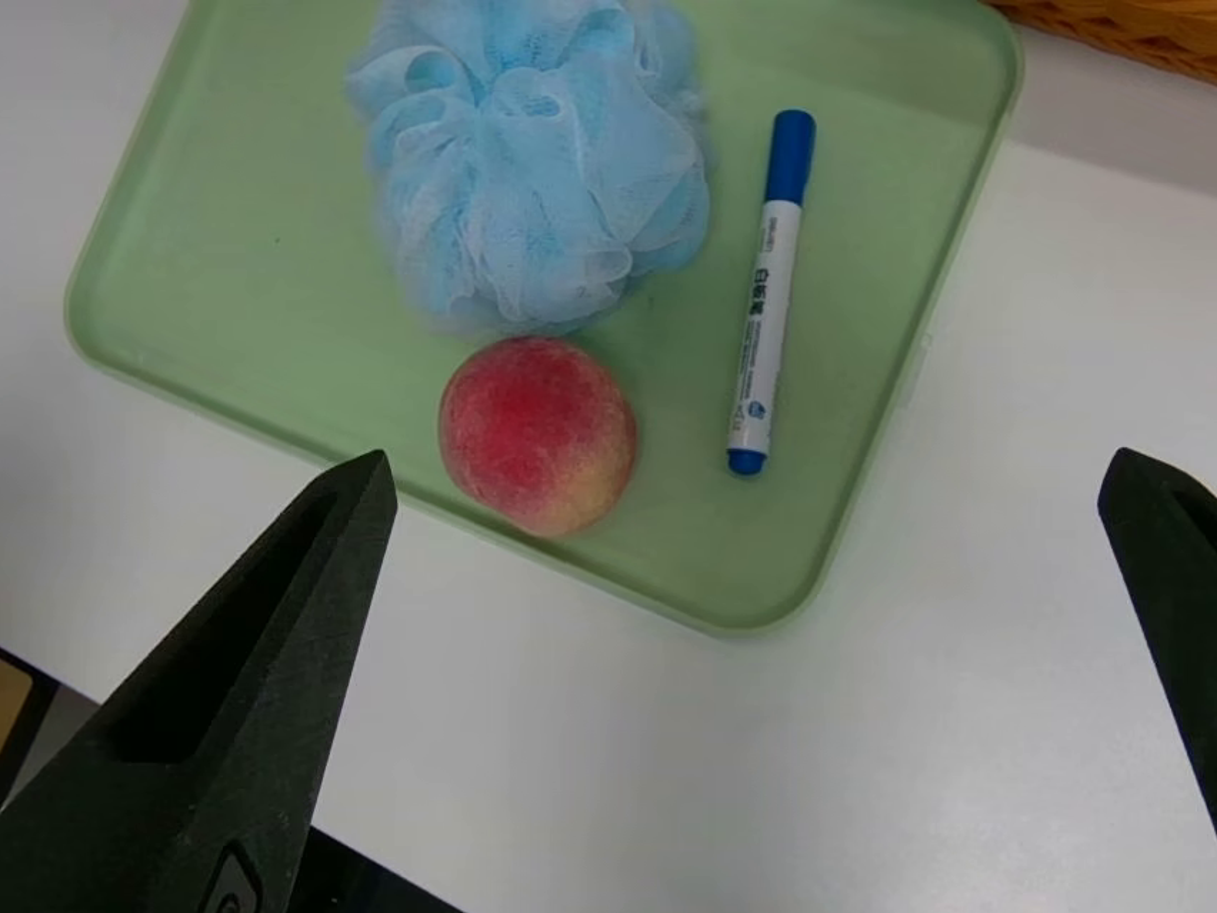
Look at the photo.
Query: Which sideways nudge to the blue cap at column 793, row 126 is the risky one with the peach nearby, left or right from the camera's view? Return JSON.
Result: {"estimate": "left"}
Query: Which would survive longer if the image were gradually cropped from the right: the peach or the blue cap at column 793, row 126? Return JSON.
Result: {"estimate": "the peach"}
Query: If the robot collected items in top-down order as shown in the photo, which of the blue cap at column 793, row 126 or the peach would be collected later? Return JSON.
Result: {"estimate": "the peach"}
